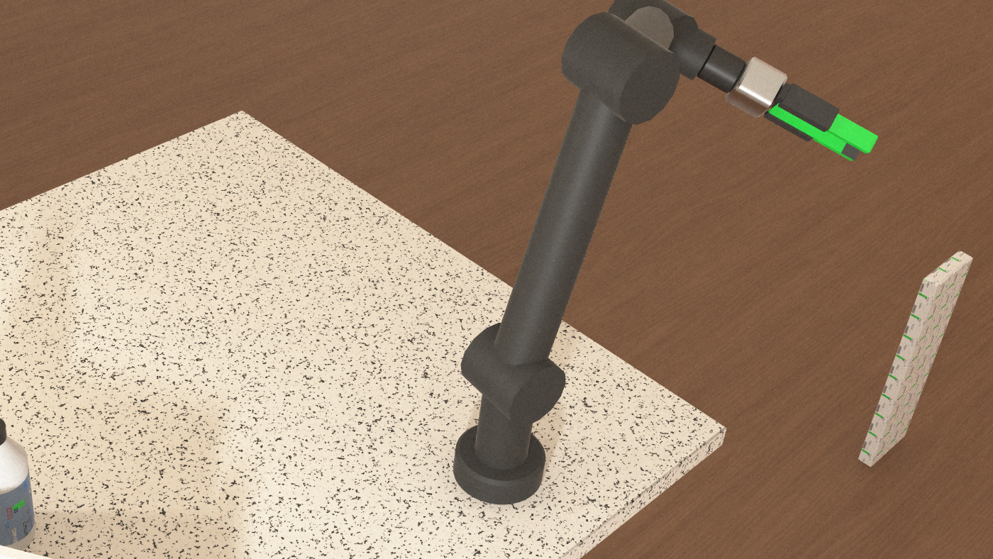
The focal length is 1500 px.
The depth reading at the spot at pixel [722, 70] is 169 centimetres.
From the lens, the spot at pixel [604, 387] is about 172 centimetres away.
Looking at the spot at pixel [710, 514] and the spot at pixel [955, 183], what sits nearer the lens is the spot at pixel [710, 514].
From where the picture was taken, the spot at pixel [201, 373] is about 166 centimetres away.
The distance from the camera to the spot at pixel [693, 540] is 280 centimetres.
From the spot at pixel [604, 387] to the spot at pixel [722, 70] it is 38 centimetres.
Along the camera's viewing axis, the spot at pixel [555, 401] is 151 centimetres out.
